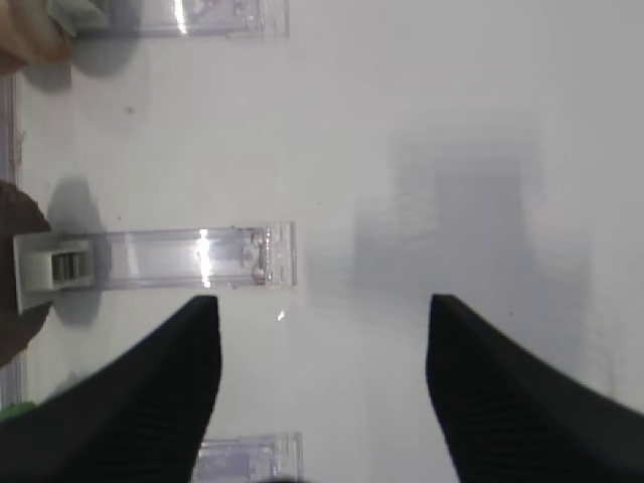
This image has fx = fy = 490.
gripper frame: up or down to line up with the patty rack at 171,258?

down

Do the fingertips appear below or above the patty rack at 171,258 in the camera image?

below

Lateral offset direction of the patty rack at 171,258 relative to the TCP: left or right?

left

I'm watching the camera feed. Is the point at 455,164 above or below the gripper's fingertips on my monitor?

above

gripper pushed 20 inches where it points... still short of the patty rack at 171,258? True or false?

false

